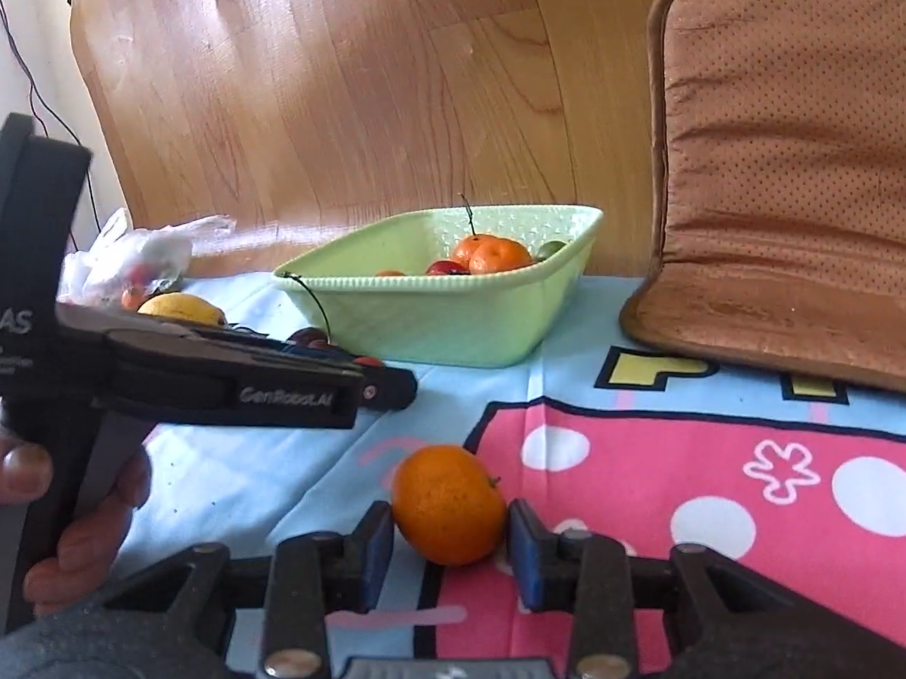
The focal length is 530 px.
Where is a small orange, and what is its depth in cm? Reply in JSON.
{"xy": [448, 505], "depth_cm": 13.4}
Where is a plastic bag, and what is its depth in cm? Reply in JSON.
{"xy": [129, 255], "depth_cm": 49.9}
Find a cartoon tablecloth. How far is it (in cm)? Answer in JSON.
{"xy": [742, 466], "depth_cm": 16.9}
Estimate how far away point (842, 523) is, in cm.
13.3
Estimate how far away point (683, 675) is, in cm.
5.0
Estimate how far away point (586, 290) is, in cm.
33.5
